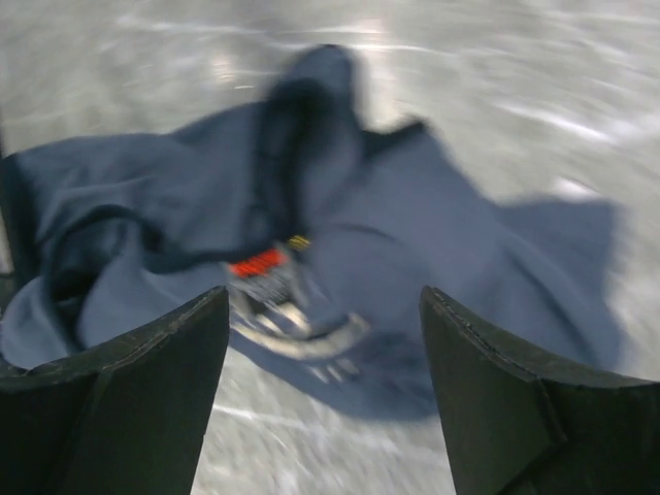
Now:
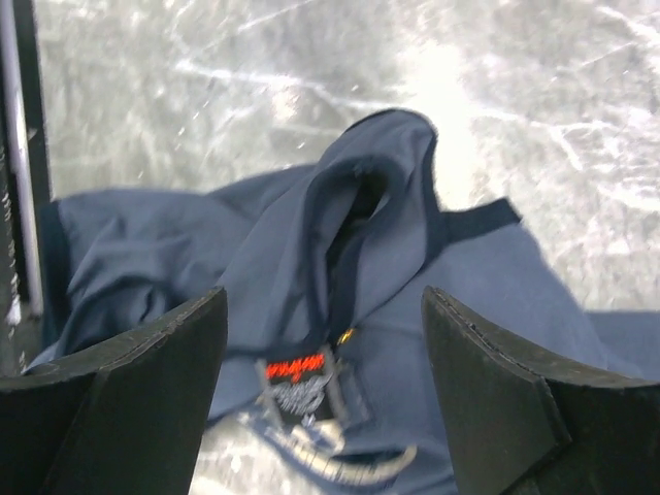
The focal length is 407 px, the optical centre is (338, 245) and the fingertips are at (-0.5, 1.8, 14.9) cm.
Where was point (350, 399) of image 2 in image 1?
[310, 291]
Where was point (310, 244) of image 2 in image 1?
[259, 163]
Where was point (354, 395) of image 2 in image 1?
[313, 287]
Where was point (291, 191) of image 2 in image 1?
[238, 126]
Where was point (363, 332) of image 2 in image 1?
[313, 233]
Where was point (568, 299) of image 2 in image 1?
[482, 200]
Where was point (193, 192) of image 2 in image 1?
[149, 133]
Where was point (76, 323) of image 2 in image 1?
[55, 255]
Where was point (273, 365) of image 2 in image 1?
[239, 265]
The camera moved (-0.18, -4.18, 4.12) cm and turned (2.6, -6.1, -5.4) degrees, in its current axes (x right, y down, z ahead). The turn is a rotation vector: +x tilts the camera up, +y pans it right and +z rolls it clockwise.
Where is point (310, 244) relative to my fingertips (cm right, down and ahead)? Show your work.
Match in image 1: (259, 163)
Lens distortion: small
Without the rotation = (259, 163) rotated by (-2.6, 6.1, 5.4) degrees = (311, 178)
Parallax in y = 178 - 244 = -66 px
Pixels from centre = 178 - 245 = -67 px
Depth = (focal length · move down - pixels from centre · move ahead) / parallax = (407 · (-4.18) - (-67) · 4.12) / (-66) = (-1701.26 - (-276.04)) / (-66) = -1425.22 / (-66) = 21.6 cm
Right of the camera = (x - centre x) · depth / focal length = (310 - 338) · 21.6 / 407 = -1.5 cm
Down from the camera = (y - centre y) · depth / focal length = (244 - 245) · 21.6 / 407 = -0.1 cm
Offset = (right, down, depth) - fingertips = (-1.5, -0.1, 21.6) - (-0.5, 1.8, 14.9) = (-1.0, -1.9, 6.7) cm
If I closed now, would that point be between the fingertips? no
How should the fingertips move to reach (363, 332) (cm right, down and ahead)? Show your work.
Match in image 1: (313, 233)
Lens distortion: small
Without the rotation = (313, 233) rotated by (-2.6, 6.1, 5.4) degrees = (357, 251)
Parallax in y = 251 - 332 = -81 px
Pixels from centre = 251 - 245 = 6 px
Depth = (focal length · move down - pixels from centre · move ahead) / parallax = (407 · (-4.18) - 6 · 4.12) / (-81) = (-1701.26 - 24.72) / (-81) = -1725.98 / (-81) = 21.3 cm
Right of the camera = (x - centre x) · depth / focal length = (363 - 338) · 21.3 / 407 = 1.3 cm
Down from the camera = (y - centre y) · depth / focal length = (332 - 245) · 21.3 / 407 = 4.6 cm
Offset = (right, down, depth) - fingertips = (1.3, 4.6, 21.3) - (-0.5, 1.8, 14.9) = (1.8, 2.8, 6.4) cm
If I closed now, would that point be between the fingertips? no
